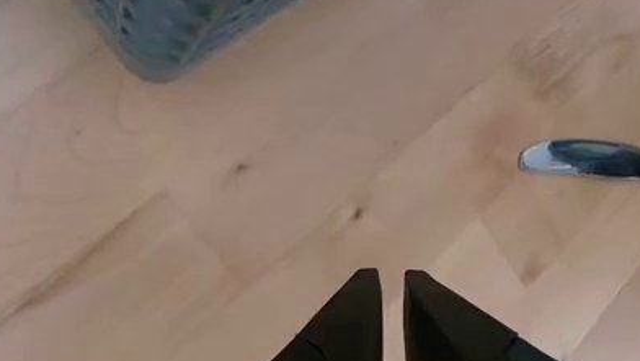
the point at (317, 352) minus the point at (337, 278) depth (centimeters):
-14
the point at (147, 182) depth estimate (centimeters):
18
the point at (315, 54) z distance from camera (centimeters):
21
